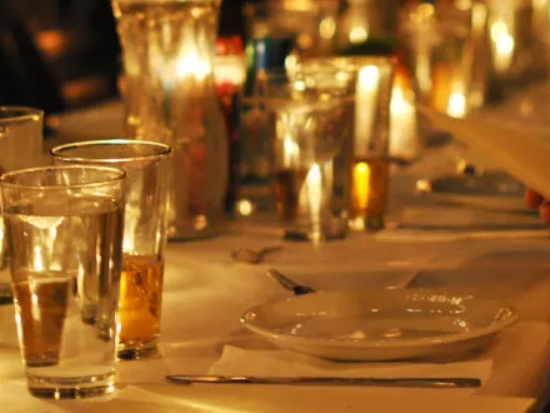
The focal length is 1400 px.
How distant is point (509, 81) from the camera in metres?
3.19

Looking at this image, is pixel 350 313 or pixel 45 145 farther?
pixel 45 145

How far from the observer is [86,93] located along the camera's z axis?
341 cm

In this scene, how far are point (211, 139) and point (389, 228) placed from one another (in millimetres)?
246

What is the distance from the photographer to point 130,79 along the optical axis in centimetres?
171

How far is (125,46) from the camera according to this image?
5.64 ft

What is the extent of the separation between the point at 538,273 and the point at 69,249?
630mm

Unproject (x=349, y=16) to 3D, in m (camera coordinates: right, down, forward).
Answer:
(0.16, -0.40, 2.97)

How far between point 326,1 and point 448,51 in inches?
9.8

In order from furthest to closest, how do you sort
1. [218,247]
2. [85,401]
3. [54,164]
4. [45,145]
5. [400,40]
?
[400,40] > [45,145] > [218,247] > [54,164] > [85,401]

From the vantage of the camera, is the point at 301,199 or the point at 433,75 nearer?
the point at 301,199

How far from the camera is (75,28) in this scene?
651 centimetres

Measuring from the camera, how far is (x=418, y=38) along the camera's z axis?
2.69m

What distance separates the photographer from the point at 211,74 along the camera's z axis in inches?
68.0

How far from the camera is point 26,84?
2.88 metres

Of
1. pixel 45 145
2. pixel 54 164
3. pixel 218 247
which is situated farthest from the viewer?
pixel 45 145

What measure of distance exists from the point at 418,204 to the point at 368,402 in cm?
88

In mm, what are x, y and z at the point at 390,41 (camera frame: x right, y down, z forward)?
(176, -252, 2179)

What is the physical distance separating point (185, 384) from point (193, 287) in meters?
0.35

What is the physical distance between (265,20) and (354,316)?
4.20 ft

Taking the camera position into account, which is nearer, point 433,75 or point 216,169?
point 216,169

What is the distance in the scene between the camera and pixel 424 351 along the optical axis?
117 centimetres

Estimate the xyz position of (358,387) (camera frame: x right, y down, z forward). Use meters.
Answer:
(0.06, 0.14, 1.10)
